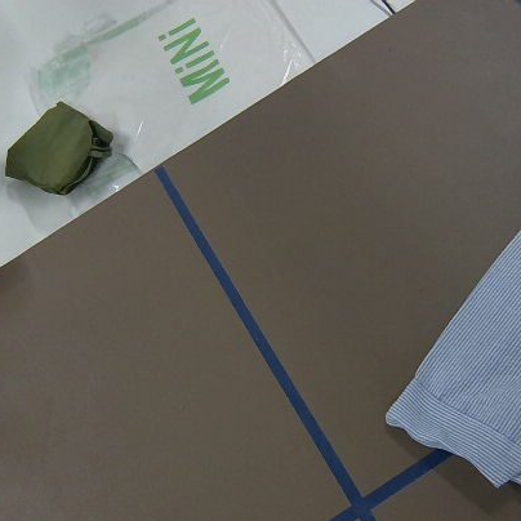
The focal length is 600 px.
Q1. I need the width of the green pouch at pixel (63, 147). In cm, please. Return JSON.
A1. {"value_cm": 10.9}

